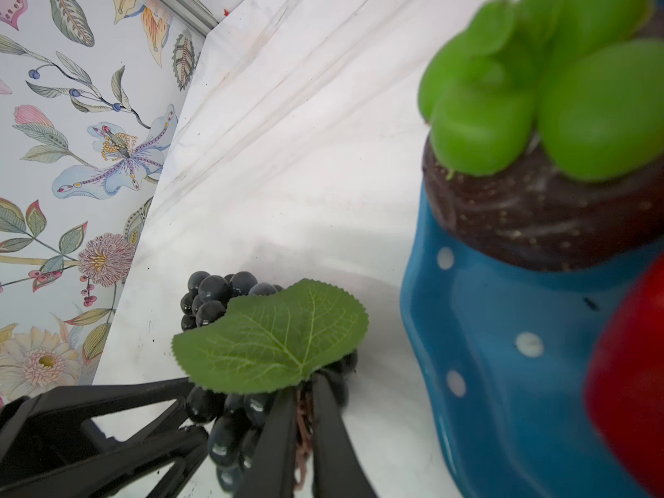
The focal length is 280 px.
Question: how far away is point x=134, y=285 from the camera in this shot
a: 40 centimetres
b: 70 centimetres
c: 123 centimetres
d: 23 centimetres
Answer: a

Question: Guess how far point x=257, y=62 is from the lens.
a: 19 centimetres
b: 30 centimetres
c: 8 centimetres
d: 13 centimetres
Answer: b

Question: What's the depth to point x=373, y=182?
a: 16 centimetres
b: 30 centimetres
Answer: a

